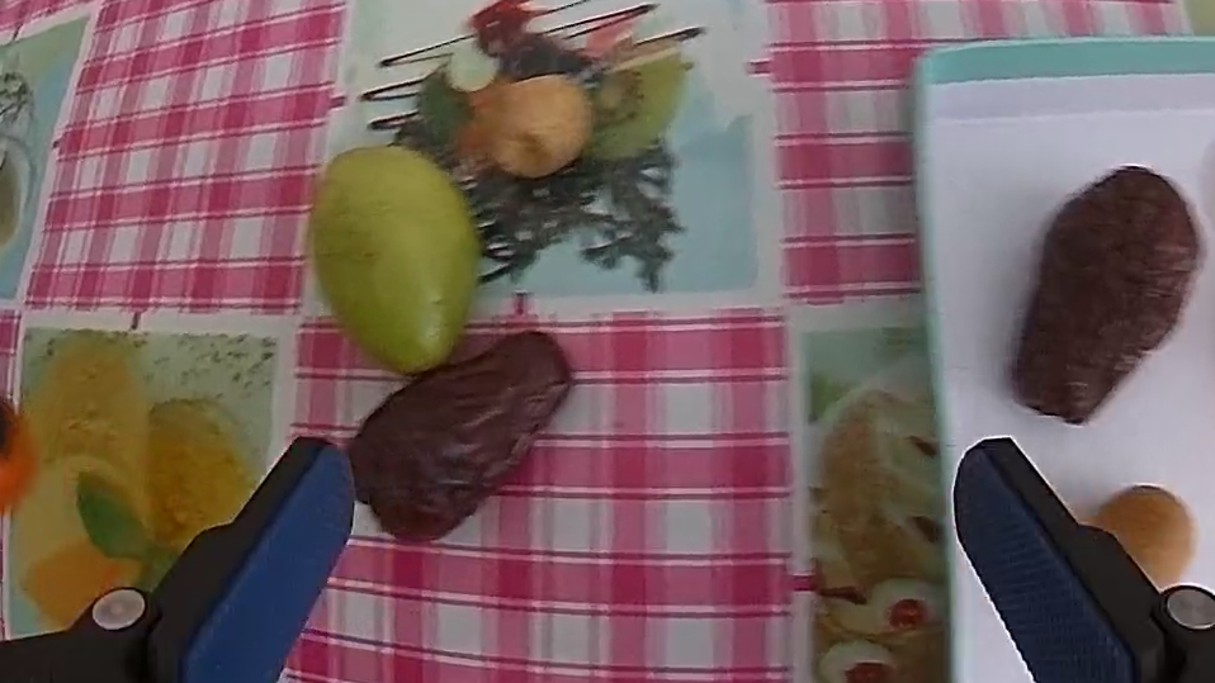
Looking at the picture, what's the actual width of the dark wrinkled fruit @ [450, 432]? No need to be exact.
3 centimeters
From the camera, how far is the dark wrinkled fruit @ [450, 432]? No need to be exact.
15 centimeters
